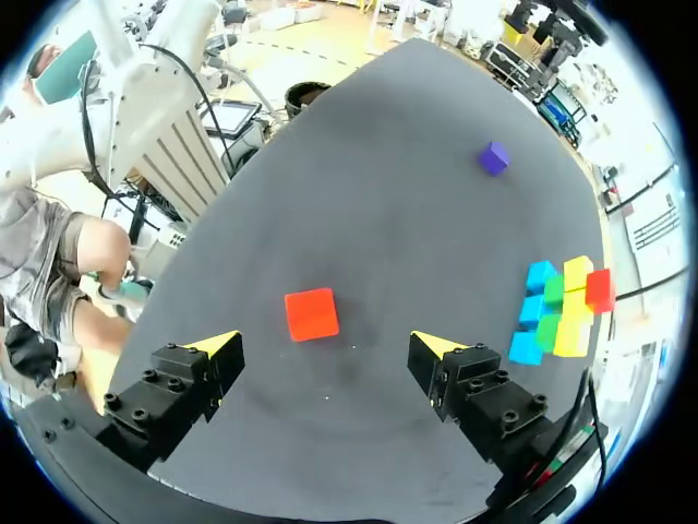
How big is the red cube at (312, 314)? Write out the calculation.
Real size ≈ 3.0 cm
Endpoints: (287, 319), (335, 310)
Size in the image = √((335 − 287)² + (319 − 310)²) = 49 px
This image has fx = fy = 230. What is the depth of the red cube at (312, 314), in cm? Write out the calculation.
Depth = focal length × real size ÷ size in the image = 230 × 3.0 ÷ 49 = 14.1 cm
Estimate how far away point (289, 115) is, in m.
0.94
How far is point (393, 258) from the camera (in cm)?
18.2
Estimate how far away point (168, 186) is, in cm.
39.8
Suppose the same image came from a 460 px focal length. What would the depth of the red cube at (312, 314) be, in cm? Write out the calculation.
Depth = focal length × real size ÷ size in the image = 460 × 3.0 ÷ 49 = 28.2 cm
